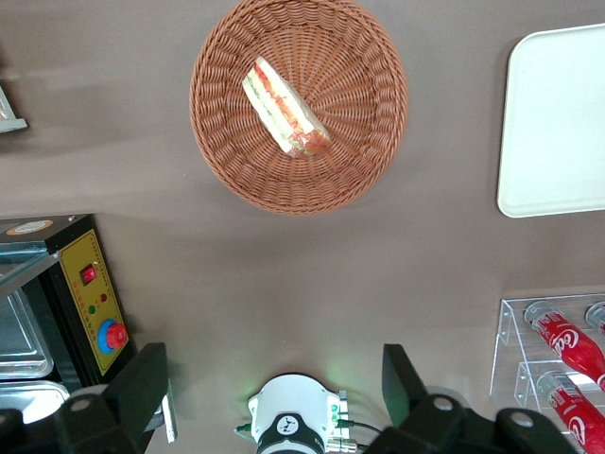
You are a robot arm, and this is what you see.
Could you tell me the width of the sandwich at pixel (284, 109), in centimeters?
5.4 centimeters
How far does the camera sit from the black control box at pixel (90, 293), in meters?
0.591 meters
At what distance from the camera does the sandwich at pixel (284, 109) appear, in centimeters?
44.7 centimeters
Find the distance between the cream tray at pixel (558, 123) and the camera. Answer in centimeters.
53.8 centimeters
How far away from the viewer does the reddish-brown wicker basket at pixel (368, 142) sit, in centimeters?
54.0 centimeters
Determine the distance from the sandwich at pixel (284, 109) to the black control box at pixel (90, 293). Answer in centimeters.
43.3 centimeters
